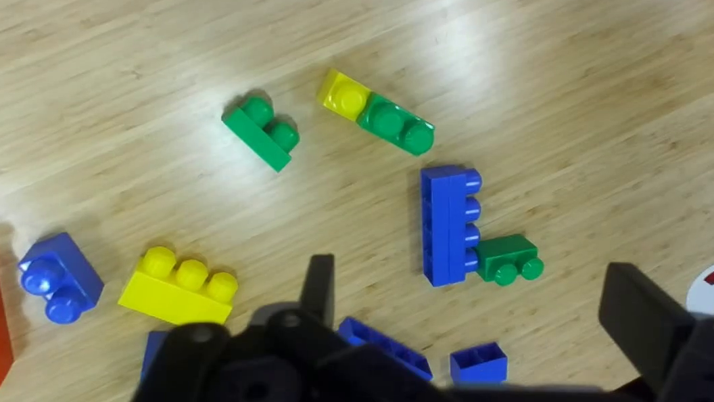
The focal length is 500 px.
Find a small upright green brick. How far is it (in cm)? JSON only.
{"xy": [508, 260], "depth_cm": 52.9}
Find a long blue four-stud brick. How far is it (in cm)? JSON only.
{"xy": [445, 227], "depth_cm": 51.0}
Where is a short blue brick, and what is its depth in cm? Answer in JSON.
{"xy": [479, 368], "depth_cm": 61.7}
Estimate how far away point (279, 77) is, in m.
0.444
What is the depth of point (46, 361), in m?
0.490
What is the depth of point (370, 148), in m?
0.497
